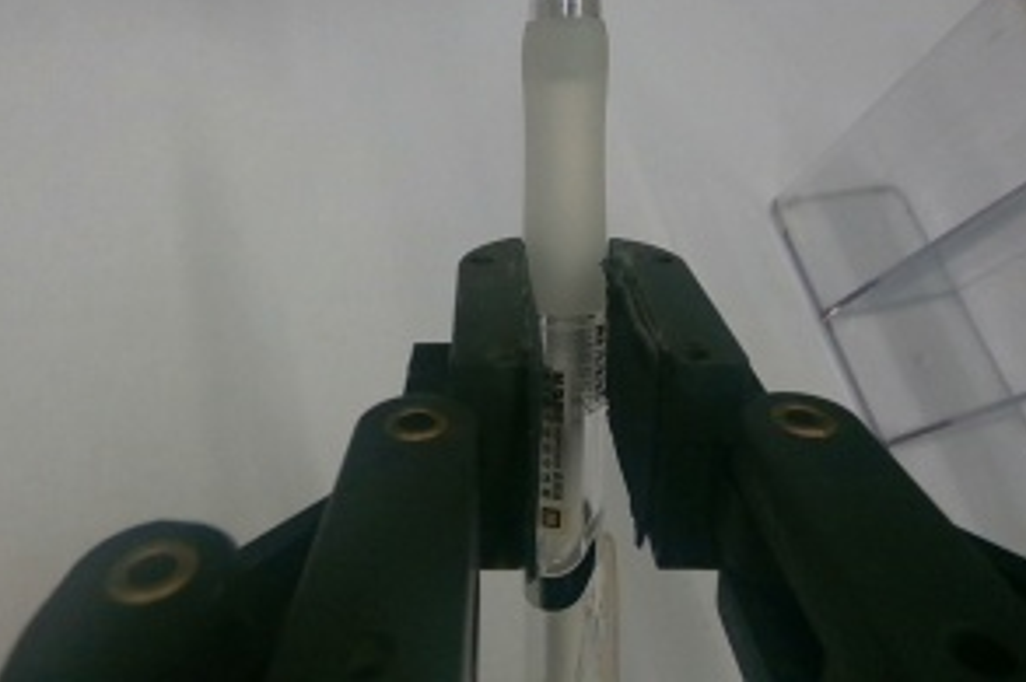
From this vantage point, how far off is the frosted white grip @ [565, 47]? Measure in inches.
3.2 inches
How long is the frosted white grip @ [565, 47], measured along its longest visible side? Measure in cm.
3.2 centimeters
